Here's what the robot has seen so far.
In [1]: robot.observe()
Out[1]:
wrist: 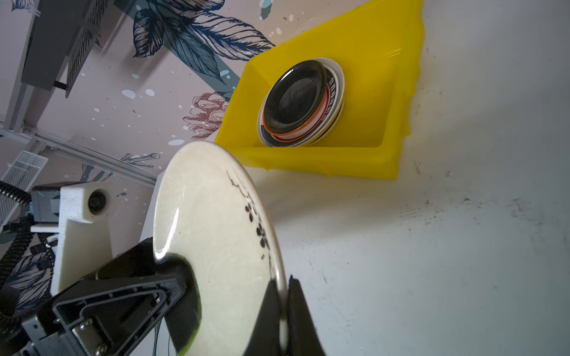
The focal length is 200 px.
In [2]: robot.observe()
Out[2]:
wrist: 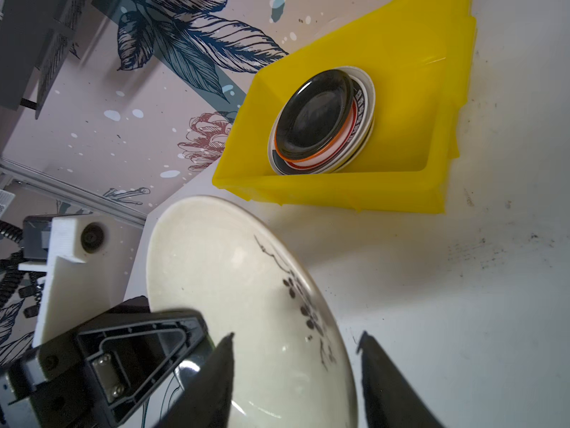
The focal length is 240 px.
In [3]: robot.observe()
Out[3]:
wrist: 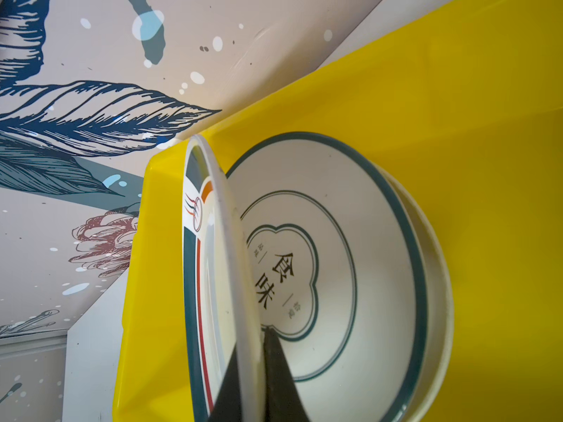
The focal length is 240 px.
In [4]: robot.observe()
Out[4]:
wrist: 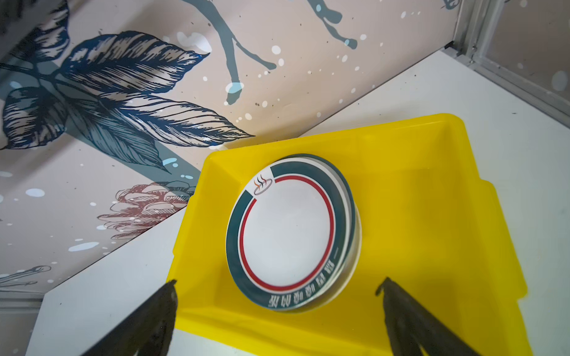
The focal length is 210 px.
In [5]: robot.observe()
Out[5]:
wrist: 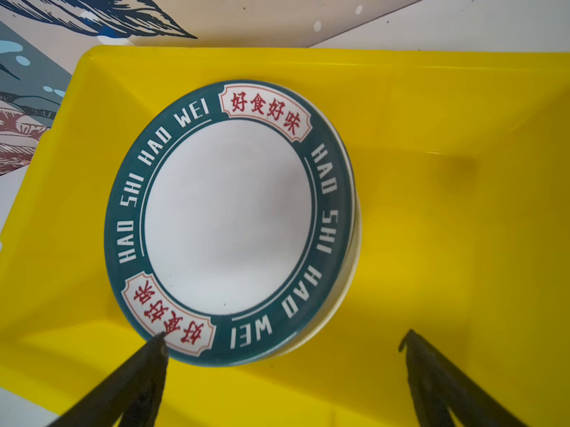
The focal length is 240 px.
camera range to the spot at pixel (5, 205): 32.9cm
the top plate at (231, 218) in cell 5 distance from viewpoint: 18.0cm
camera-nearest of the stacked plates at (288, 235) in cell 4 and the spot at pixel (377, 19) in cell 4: the stacked plates at (288, 235) in cell 4
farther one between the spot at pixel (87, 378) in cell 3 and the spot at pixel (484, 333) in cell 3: the spot at pixel (87, 378) in cell 3
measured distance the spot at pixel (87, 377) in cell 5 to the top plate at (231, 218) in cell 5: 13.8cm
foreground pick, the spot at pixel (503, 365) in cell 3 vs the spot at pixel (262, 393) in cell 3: the spot at pixel (262, 393) in cell 3
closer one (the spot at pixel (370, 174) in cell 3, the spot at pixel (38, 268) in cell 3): the spot at pixel (370, 174) in cell 3
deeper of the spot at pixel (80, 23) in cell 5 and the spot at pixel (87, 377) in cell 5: the spot at pixel (80, 23) in cell 5
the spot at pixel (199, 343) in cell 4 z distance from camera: 33.5cm
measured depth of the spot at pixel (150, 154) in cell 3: 29.4cm
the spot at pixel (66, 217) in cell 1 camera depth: 16.3cm
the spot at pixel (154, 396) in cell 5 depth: 8.6cm
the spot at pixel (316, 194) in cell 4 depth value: 27.7cm
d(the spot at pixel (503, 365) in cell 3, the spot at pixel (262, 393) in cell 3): 15.6cm
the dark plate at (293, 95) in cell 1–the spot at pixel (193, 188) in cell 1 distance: 32.0cm
